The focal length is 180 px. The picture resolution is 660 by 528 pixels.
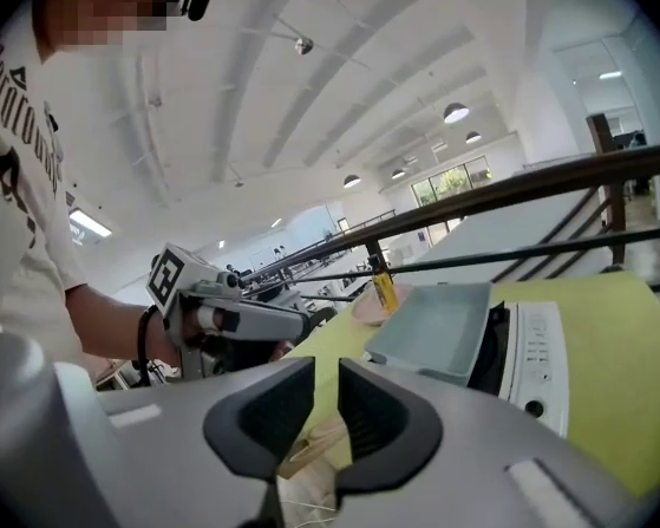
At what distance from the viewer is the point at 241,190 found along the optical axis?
14.031 ft

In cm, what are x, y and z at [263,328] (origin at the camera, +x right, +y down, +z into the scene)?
(-5.7, 5.6, 14.4)

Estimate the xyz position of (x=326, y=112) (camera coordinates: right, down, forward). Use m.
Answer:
(-0.079, -3.487, 3.432)

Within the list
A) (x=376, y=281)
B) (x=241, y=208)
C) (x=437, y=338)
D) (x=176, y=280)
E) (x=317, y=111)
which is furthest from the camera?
(x=241, y=208)

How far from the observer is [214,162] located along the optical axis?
3.225 meters

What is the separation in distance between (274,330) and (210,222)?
4905mm

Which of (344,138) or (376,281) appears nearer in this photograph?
(376,281)

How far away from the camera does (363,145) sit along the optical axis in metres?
5.063

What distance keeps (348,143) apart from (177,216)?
5.050 m

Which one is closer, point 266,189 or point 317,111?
point 317,111

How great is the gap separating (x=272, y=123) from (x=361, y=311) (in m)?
4.251

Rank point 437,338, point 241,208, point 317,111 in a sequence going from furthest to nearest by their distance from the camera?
point 241,208 → point 317,111 → point 437,338

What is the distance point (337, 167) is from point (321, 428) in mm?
6746

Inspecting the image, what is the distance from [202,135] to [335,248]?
3.423 m

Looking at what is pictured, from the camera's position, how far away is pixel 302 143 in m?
4.321

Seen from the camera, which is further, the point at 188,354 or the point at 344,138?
the point at 344,138

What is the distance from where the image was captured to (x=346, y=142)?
471.7 centimetres

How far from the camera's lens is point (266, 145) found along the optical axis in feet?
12.492

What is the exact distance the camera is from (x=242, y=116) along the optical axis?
8.220 ft

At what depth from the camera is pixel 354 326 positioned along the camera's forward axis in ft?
2.051

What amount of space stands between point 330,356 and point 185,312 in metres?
0.470

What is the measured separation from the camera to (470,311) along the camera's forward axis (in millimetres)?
265

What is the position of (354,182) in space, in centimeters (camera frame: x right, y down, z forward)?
(69.0, -227.8, 473.8)
